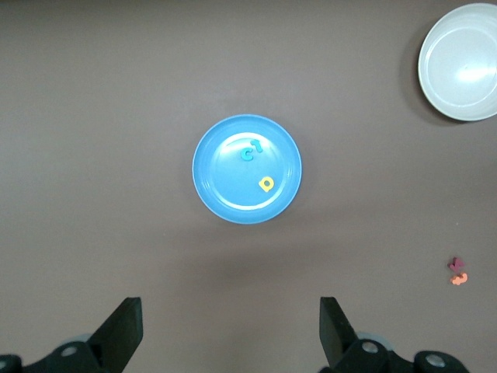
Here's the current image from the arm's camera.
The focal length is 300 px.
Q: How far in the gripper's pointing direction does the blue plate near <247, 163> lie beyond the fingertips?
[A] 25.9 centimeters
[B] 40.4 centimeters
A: B
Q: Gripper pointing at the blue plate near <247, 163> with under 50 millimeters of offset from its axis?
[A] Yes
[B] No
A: B
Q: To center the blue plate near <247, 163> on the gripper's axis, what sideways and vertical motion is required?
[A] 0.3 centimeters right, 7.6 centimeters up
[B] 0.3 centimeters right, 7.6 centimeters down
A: A
